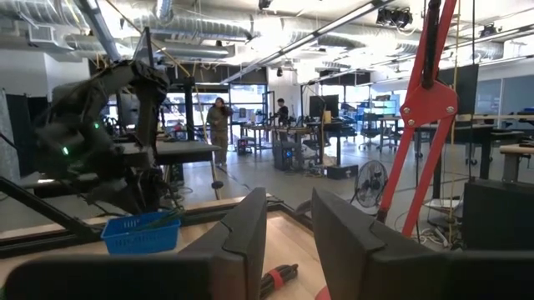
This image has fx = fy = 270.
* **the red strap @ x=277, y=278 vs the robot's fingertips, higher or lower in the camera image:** lower
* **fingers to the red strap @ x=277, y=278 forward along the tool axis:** 10 inches
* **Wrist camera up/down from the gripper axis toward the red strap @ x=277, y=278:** down
